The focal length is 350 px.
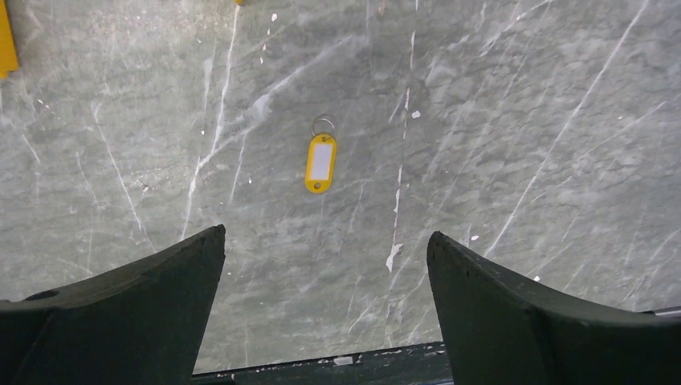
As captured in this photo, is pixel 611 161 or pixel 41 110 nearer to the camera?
pixel 41 110

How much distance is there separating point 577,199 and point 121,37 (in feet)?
1.36

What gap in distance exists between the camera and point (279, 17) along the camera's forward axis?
0.767 feet

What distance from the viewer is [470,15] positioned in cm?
25.7

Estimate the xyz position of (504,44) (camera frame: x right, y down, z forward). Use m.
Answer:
(0.130, -0.118, 0.270)

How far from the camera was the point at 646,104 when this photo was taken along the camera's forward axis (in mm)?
318

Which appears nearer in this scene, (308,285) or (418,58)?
(418,58)

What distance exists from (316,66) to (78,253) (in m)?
0.24

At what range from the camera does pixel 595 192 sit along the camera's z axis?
34.9cm

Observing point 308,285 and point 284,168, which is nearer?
point 284,168

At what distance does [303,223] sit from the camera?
30.0 cm

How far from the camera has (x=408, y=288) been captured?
1.154 ft

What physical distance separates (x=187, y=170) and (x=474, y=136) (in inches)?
9.30

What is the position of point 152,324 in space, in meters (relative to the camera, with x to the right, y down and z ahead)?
(-0.050, 0.035, 0.092)

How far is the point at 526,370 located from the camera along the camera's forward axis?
70 mm

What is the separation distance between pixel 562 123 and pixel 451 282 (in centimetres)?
26.9

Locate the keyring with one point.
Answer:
[324, 123]

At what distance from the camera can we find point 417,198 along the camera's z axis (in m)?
0.31
